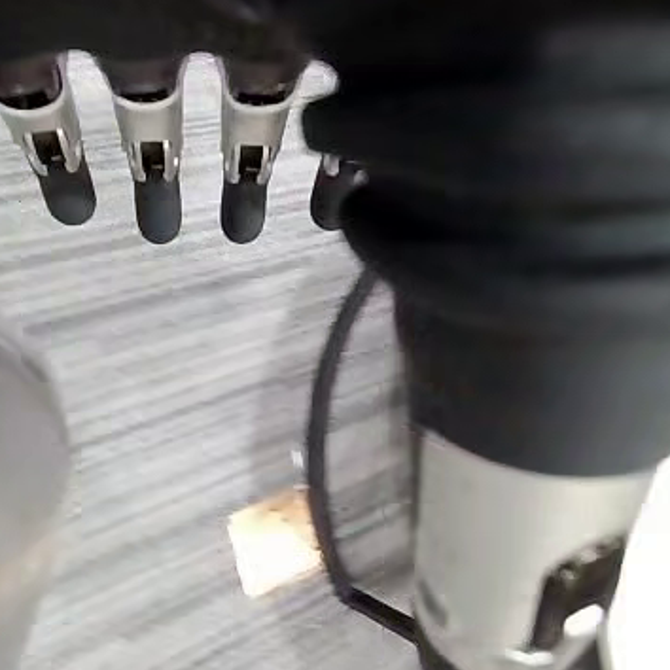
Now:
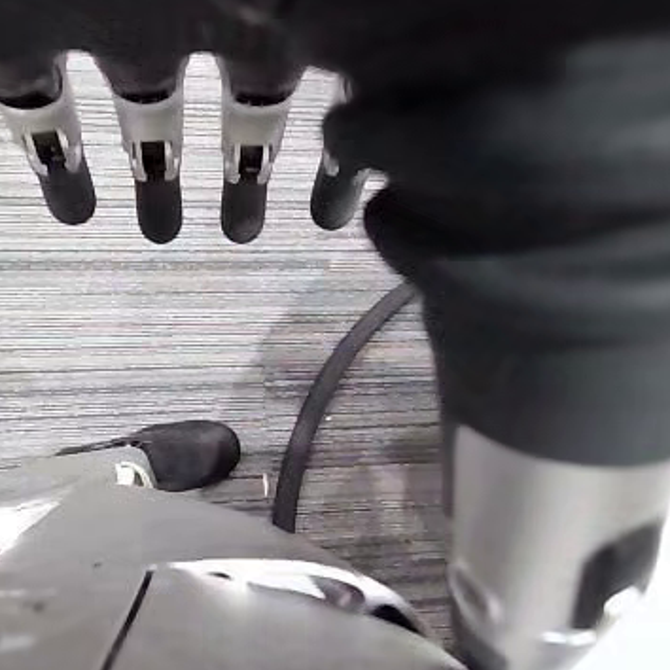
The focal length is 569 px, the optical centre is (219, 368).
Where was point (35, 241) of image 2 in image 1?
[66, 297]
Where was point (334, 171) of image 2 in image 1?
on the gripper
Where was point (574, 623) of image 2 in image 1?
on the gripper
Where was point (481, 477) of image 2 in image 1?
on the gripper
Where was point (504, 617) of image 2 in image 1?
on the gripper
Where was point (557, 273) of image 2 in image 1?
on the gripper
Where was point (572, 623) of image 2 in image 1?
on the gripper
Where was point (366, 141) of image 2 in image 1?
on the gripper
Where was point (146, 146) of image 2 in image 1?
on the gripper
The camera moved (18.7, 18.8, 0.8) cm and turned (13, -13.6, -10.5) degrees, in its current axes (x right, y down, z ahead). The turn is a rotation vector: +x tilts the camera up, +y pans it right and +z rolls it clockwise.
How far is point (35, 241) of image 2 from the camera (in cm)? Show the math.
Match in image 1: (66, 297)
Lens distortion: small
Corrected for the turn = (66, 297) rotated by (-13, 13.6, 10.5) degrees = (208, 413)
Disparity in x = 208 - 35 = 173 px
Pixels from centre = 208 - 219 = -11 px
Depth = (focal length * move right - pixels from centre * move ahead) / disparity = (569 * 18.7 - (-11) * 0.8) / 173 = (10640.3 - (-8.8)) / 173 = 10649.1 / 173 = 61.6 cm
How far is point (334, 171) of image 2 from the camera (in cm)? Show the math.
Match in image 1: it moves with the camera, so can't triangulate
Estimated depth: about 15.7 cm
